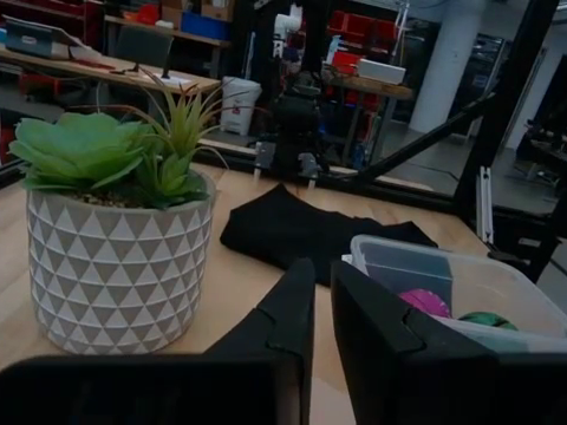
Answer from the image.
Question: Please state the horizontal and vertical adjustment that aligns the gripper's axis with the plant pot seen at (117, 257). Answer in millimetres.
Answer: 123 mm to the left, 55 mm down

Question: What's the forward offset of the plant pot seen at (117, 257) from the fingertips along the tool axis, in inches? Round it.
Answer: 5 in

